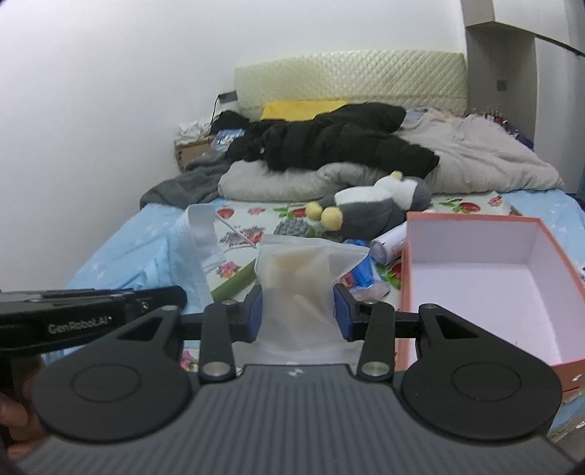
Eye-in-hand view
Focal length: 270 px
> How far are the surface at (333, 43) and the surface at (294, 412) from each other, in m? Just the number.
2.23
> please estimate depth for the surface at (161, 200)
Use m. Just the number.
1.02
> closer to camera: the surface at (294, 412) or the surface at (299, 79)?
surface at (294, 412)
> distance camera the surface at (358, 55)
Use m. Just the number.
1.69
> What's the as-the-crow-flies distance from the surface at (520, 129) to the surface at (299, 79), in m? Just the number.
1.78
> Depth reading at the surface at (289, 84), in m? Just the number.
1.88
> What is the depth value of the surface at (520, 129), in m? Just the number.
1.44
